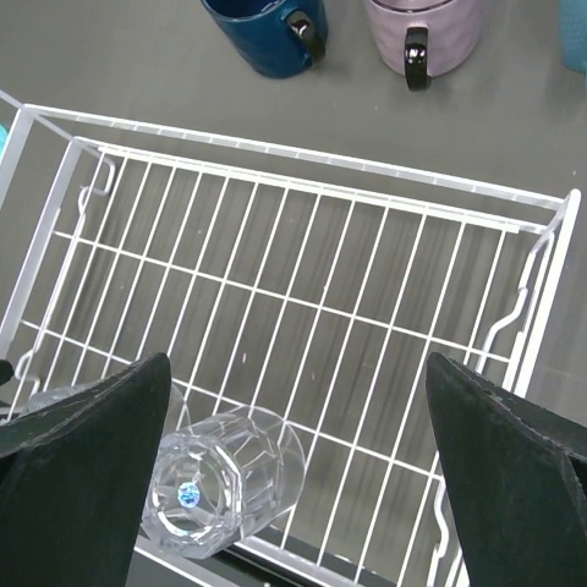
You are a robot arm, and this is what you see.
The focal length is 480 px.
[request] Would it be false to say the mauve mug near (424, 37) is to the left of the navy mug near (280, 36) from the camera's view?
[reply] yes
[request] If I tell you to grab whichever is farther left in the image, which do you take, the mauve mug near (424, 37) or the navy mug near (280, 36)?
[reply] the navy mug
